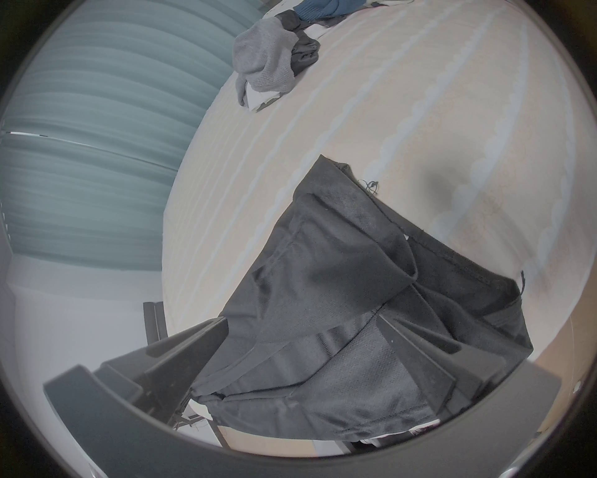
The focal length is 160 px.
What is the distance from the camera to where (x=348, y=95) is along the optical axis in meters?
0.153

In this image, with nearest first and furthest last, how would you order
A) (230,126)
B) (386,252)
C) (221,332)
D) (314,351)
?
1. (221,332)
2. (386,252)
3. (314,351)
4. (230,126)

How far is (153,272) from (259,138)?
2.700m

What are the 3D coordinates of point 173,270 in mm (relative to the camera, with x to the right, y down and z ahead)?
(-540, 132, 581)

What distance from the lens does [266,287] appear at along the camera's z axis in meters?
0.182

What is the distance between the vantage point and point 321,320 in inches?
5.15

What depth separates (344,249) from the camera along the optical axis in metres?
0.131

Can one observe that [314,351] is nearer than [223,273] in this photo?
Yes

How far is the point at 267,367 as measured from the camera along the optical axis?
167mm

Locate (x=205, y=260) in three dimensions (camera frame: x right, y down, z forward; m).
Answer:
(-0.212, 0.047, 0.336)

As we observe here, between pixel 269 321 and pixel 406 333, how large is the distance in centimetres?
14.7

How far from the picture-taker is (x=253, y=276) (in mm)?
196

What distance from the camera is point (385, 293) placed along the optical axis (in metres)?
0.103

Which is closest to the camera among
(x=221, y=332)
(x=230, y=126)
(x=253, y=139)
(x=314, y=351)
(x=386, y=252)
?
(x=221, y=332)

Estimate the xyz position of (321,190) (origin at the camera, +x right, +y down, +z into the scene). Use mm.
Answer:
(23, -47, 152)

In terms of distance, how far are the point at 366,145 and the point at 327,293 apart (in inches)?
5.69

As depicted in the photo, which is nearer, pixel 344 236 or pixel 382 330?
pixel 382 330

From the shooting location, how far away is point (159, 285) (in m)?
1.813

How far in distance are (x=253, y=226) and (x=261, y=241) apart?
30 mm

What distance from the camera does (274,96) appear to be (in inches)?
9.32

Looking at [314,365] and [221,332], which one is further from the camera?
[314,365]

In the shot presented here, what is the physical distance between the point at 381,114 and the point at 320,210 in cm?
12.1
